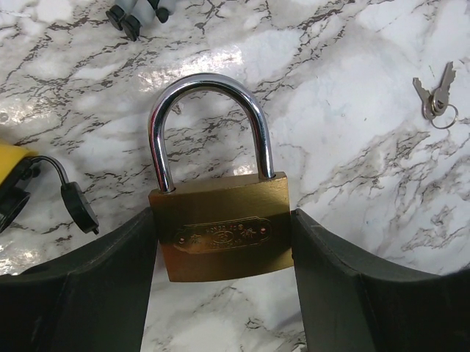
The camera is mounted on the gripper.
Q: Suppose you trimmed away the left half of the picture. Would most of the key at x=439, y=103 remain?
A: yes
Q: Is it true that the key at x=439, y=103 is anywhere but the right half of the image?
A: no
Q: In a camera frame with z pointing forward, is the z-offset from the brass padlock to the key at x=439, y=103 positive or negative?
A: positive
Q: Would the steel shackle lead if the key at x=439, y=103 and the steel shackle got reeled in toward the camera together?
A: yes
